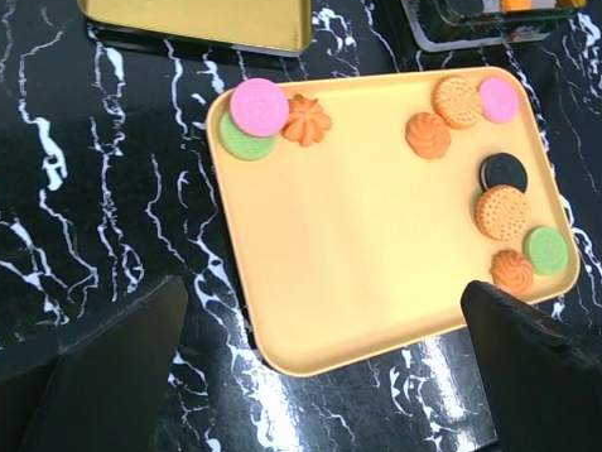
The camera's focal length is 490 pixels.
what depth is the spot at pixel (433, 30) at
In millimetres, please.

423

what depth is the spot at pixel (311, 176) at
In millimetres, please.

391

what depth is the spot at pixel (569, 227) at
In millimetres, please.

438

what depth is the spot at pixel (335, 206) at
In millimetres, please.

390

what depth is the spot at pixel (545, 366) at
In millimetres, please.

96

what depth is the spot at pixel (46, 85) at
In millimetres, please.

353

